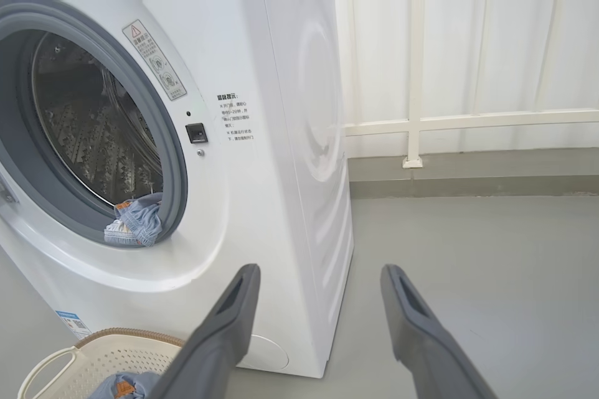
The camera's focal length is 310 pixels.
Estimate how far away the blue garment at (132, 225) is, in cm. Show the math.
Real span ~ 6.1 cm
Edge pixels: (132, 244), (134, 200)
Span in pixels = sqrt((134 - 132)**2 + (244 - 200)**2) = 44 px
Depth = focal length * real span / span in pixels = 310 * 6.1 / 44 = 43.0 cm
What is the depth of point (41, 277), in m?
0.540
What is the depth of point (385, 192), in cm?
103.1
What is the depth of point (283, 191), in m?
0.336
